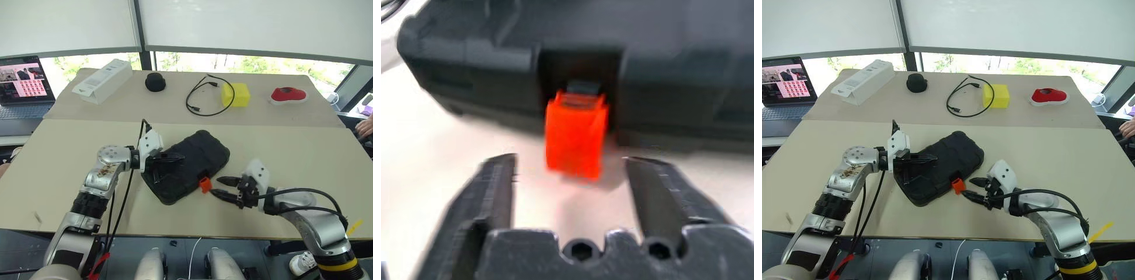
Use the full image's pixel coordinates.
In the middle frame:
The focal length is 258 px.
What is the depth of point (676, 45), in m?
0.10
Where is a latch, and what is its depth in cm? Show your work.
Location: (576, 134)
Opposite edges: (570, 176), (580, 82)
Span in pixels = √((580 - 570)² + (176 - 82)²) = 95 px
Real span ≈ 4.4 cm
Depth = focal length · real span / span in pixels = 258 · 4.4 / 95 = 11.9 cm
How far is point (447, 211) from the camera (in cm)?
7.1
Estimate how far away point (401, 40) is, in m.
0.14
